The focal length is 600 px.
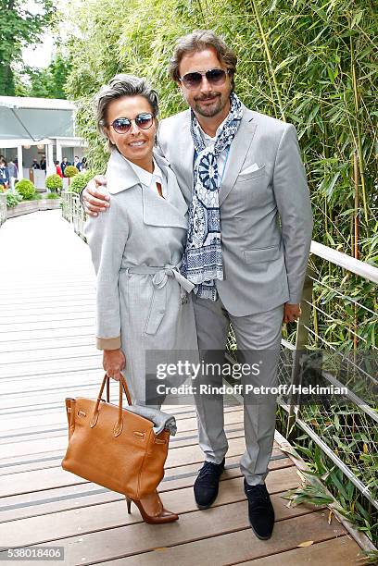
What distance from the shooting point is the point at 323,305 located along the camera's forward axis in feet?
7.97

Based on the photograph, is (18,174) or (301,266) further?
(18,174)

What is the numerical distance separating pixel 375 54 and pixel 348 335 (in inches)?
37.7

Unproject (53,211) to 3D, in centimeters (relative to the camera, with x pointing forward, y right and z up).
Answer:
(1850, -415, 220)

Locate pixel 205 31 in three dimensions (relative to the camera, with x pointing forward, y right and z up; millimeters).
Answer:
(1773, 48, 738)

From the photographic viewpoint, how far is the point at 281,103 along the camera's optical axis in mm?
2340

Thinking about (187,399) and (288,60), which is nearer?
(288,60)

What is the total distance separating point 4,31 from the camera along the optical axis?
74.8 feet

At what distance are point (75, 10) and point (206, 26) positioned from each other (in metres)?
5.53

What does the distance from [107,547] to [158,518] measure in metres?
0.19

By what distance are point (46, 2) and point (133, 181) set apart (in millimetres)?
25301

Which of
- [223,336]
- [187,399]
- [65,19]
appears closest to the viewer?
[223,336]

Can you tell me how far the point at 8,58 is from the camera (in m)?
23.3

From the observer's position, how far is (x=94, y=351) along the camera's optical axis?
3.87m

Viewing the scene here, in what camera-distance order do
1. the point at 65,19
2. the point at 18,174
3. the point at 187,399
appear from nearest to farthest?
the point at 187,399 < the point at 65,19 < the point at 18,174

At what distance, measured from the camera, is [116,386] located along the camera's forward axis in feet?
11.0

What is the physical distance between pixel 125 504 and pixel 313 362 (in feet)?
2.89

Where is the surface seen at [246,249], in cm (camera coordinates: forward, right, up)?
(189, 18, 11)

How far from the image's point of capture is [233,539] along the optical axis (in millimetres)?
1938

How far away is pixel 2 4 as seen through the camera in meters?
23.5

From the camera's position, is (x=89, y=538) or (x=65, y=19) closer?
(x=89, y=538)

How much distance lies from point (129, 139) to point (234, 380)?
5.70ft

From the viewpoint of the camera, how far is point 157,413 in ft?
5.97
